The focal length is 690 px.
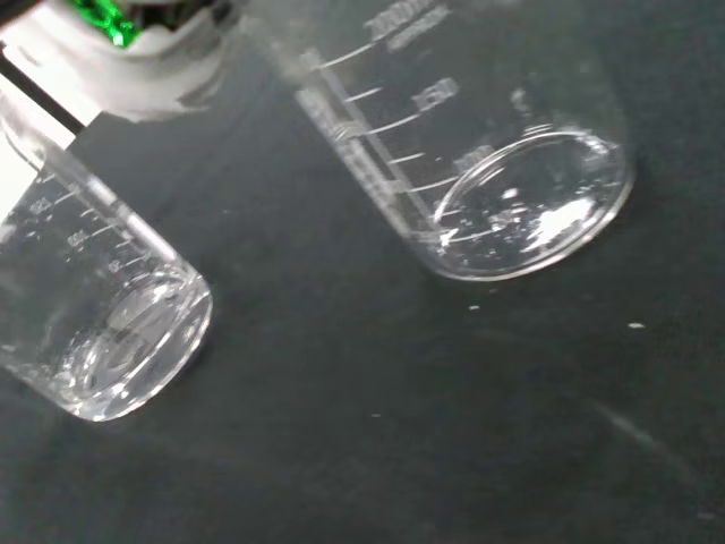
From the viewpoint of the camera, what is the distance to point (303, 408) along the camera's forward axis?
0.187 m

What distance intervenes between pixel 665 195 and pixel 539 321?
1.76 inches

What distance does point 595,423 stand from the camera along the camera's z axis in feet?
0.453

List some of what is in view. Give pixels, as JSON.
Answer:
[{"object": "green light", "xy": [107, 22]}, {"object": "beaker", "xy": [487, 147]}]

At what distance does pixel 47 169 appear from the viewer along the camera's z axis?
0.209 meters

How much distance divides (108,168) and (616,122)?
34.1 cm

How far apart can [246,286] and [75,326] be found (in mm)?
58

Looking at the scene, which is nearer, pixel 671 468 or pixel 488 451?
pixel 671 468

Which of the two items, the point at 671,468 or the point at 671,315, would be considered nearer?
the point at 671,468

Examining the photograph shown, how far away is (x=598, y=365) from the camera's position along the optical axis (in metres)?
0.147

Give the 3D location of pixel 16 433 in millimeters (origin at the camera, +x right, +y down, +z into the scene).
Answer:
(-130, 60, 261)

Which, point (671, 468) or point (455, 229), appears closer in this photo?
point (671, 468)

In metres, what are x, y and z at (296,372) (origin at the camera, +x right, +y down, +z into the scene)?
(-0.020, 0.029, 0.199)

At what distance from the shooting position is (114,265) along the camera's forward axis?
8.92 inches

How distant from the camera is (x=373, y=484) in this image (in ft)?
0.513

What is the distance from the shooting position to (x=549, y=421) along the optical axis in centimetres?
14.4

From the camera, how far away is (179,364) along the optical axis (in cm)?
23.2

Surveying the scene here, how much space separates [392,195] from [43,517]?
0.147 meters
